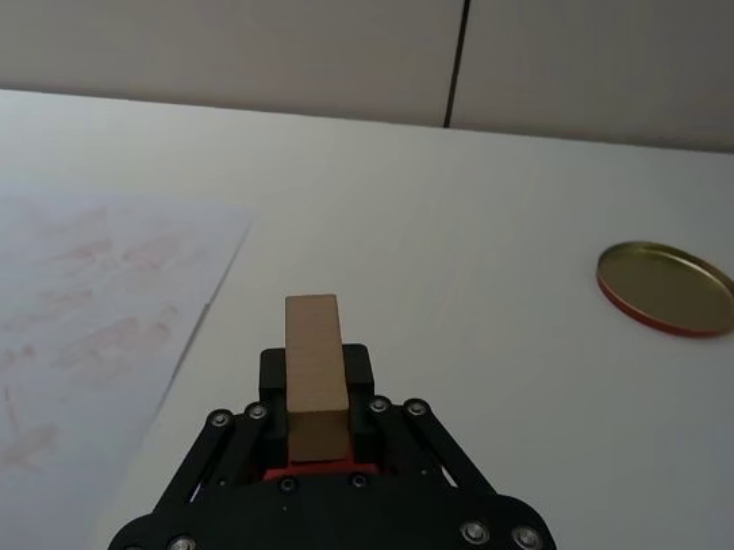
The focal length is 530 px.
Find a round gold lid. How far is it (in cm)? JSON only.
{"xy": [664, 285], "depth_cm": 27.1}
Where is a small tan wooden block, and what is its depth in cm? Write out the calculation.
Location: (316, 368)
Endpoints: (313, 294), (320, 460)
Size in pixels = √((320 - 313)² + (460 - 294)²) = 166 px
Actual size ≈ 5.1 cm
Distance = focal length × actual size / size in pixels = 530 × 5.1 / 166 = 16.3 cm
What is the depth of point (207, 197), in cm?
34.0
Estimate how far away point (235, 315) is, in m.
0.262
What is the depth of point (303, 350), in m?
0.166
